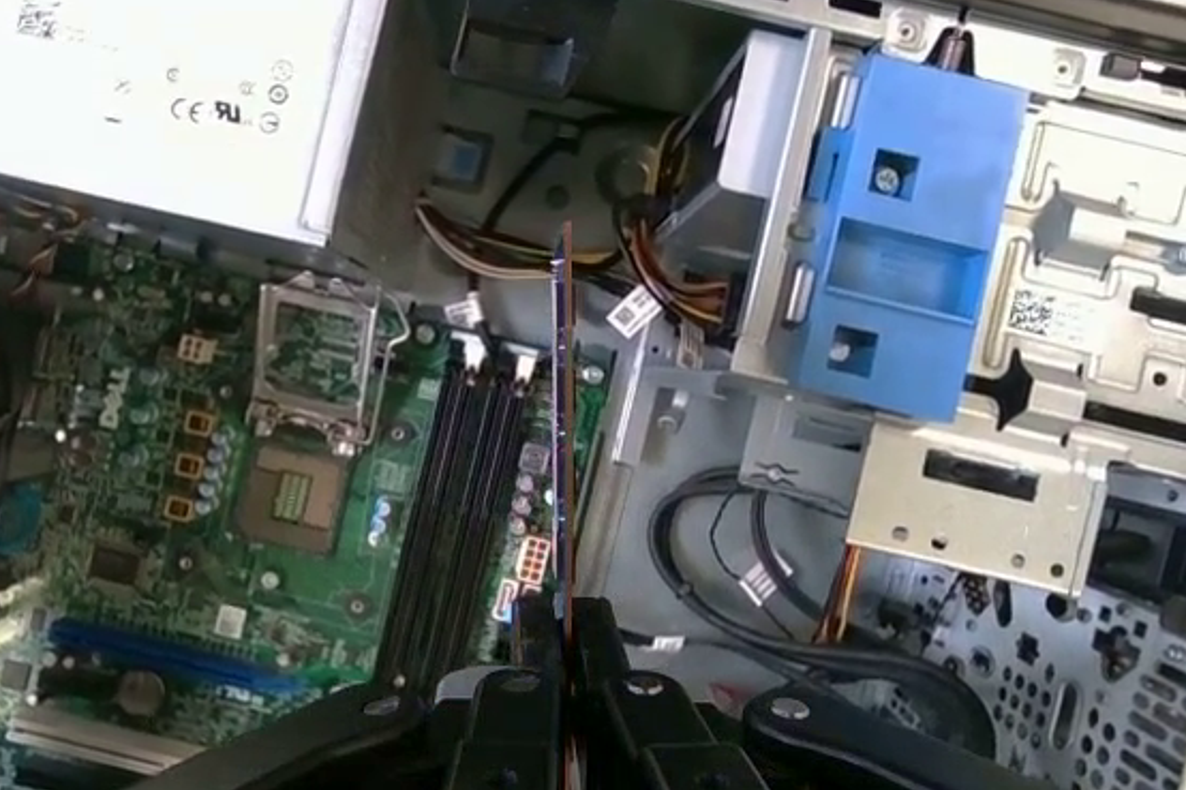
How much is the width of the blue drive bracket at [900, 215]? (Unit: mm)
45mm
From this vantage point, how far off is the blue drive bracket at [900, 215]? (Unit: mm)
199mm
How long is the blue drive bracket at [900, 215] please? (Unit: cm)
8cm
